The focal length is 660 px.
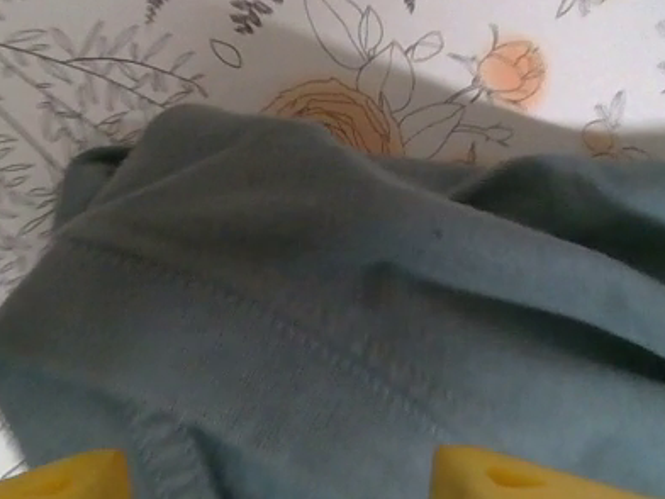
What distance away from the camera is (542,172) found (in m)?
0.159

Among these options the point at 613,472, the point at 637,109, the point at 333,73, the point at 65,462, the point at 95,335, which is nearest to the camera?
the point at 65,462

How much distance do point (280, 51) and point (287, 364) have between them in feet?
0.276

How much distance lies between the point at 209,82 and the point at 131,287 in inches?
2.56

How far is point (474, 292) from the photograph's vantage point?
0.433ft

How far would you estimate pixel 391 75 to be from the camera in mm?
174

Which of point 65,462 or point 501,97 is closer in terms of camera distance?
point 65,462

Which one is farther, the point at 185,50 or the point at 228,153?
the point at 185,50

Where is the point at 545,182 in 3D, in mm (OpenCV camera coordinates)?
(50, -16, 160)

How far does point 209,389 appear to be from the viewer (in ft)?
0.382

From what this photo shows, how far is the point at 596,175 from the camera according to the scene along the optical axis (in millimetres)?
165

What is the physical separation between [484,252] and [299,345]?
0.040 metres

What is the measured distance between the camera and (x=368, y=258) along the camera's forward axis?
4.95 inches

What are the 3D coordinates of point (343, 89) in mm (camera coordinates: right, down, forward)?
(3, -41, 170)

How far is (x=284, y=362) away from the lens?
4.69 inches

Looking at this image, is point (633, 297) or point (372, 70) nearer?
point (633, 297)

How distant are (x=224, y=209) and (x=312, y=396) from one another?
0.038 m

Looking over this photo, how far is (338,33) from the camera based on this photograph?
16.9 cm

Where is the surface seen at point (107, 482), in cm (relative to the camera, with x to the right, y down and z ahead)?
(-2.9, 3.0, 8.2)

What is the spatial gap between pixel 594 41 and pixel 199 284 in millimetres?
136

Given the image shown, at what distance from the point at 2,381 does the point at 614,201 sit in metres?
0.142

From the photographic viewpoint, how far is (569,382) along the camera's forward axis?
133mm

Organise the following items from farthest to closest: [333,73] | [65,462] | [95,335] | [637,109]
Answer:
[637,109] → [333,73] → [95,335] → [65,462]
